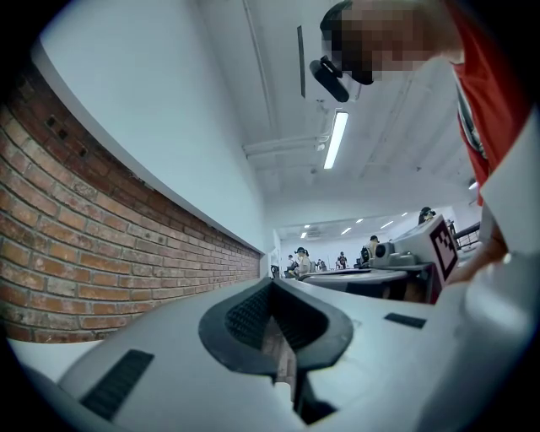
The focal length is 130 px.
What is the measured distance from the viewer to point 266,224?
325.3 centimetres

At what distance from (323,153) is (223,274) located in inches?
104.86

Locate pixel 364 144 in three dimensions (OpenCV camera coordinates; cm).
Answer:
(222.9, -167.3, 230.0)

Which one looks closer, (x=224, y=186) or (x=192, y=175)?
(x=192, y=175)

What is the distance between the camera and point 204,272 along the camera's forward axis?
0.915 meters

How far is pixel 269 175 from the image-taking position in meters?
2.922

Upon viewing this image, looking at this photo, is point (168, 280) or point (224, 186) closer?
point (168, 280)

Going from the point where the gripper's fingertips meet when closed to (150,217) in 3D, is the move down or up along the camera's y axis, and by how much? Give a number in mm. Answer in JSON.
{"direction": "up", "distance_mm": 50}

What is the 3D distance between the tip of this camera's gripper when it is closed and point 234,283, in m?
1.566

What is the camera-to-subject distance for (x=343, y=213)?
3.026m

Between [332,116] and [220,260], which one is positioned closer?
[220,260]

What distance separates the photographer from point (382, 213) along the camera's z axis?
9.329ft

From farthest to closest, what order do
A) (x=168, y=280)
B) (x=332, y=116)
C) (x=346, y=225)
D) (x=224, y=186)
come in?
(x=346, y=225)
(x=332, y=116)
(x=224, y=186)
(x=168, y=280)

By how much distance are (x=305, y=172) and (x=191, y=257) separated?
301.3 cm

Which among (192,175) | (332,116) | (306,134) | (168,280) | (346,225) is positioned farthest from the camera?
(346,225)

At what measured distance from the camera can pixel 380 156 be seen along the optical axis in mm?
2544

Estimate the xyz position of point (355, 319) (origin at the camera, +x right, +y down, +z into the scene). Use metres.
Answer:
(0.036, 0.043, 0.038)

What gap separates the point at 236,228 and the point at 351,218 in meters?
2.965

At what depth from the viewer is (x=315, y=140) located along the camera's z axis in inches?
65.74

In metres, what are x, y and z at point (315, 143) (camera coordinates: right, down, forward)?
(0.724, -1.121, 1.731)

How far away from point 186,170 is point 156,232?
396mm

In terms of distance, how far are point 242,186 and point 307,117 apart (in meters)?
1.672

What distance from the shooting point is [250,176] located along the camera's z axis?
2.158m

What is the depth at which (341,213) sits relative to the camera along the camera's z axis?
9.966 feet

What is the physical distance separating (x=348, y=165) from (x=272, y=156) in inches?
84.41

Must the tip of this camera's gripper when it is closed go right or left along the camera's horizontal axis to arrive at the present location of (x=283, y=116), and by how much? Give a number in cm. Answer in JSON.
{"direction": "right", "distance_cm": 25.0}

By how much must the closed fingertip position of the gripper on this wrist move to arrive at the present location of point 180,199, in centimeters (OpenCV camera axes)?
(-50.6, -15.0, 52.4)
